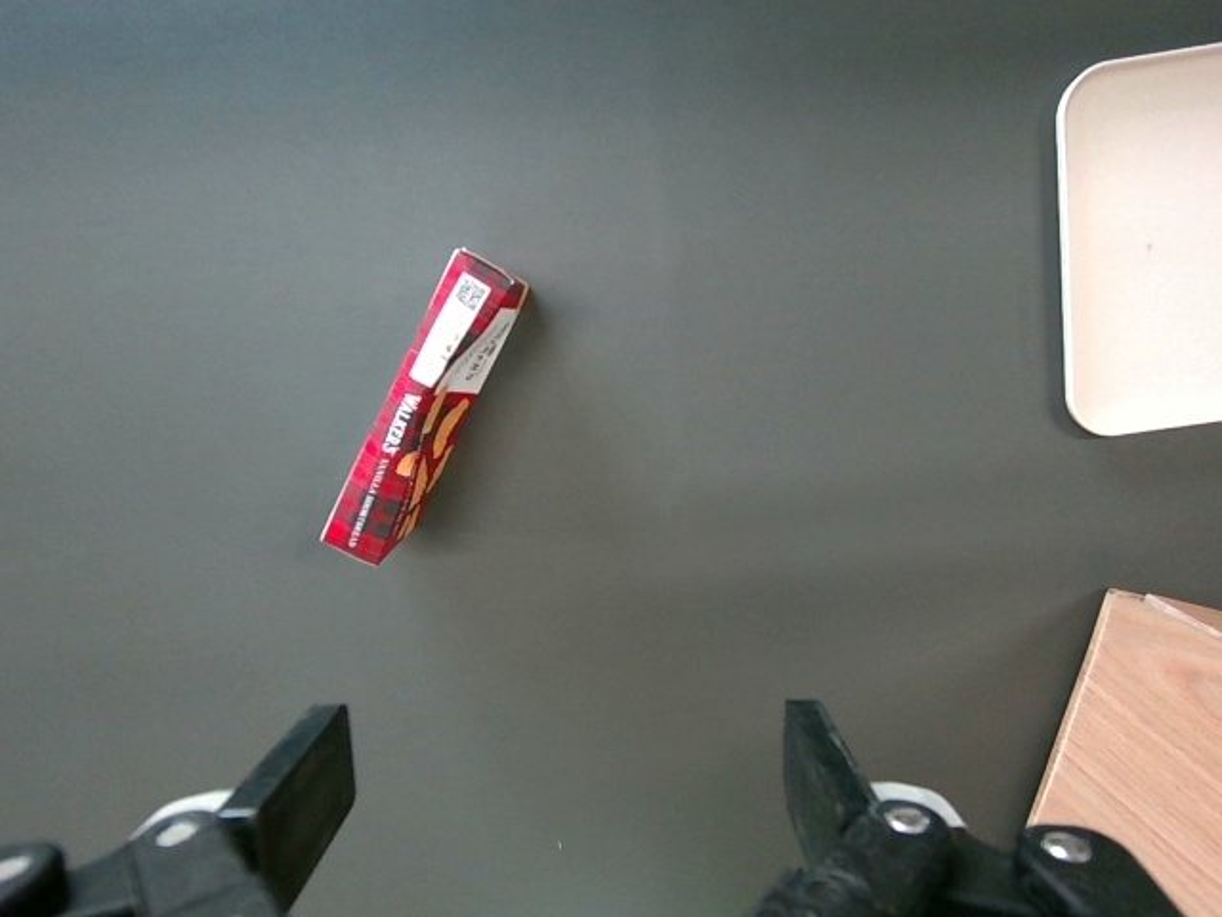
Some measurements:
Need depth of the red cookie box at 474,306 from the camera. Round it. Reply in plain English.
I'd estimate 0.44 metres.

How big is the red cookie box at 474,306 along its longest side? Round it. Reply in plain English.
It comes to about 0.21 metres.

